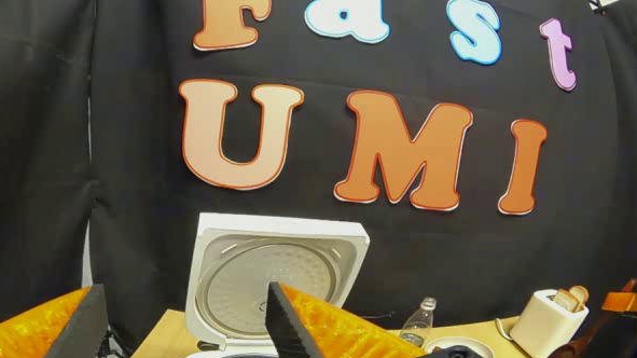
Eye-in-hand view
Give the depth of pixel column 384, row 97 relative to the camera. 35.2in
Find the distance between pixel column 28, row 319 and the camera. 3.3in
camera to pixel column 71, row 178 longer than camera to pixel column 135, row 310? no
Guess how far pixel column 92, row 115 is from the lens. 32.6in
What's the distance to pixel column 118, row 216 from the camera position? 34.5in
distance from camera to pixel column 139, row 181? 34.6in
